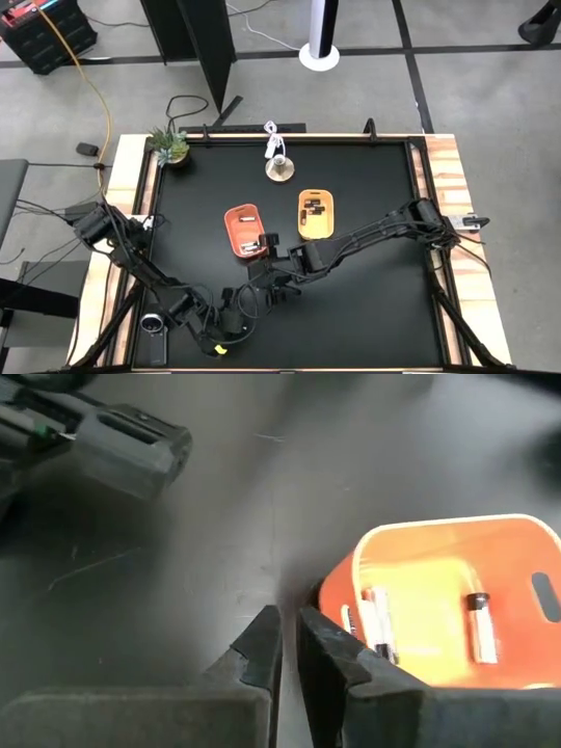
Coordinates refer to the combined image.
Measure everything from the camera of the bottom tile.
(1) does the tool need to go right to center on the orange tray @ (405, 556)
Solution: Yes.
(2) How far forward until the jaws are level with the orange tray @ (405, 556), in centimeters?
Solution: Estimated 12 centimeters.
